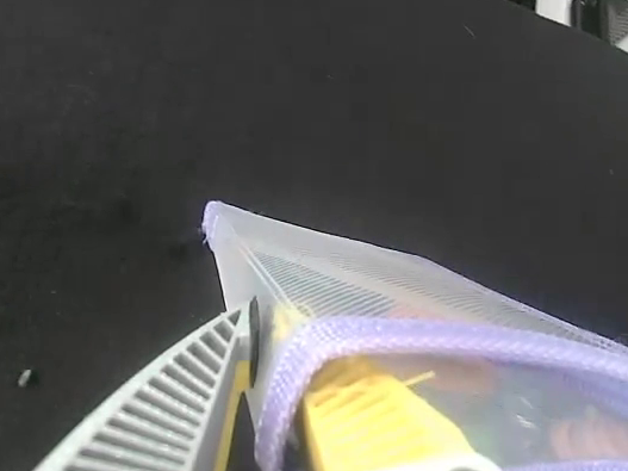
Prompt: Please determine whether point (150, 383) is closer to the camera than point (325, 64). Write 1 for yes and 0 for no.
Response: 1

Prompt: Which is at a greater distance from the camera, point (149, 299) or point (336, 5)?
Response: Point (336, 5) is more distant.

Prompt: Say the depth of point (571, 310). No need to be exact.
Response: About 34 centimetres.

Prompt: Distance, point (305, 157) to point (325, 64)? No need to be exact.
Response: Around 7 centimetres, point to point.

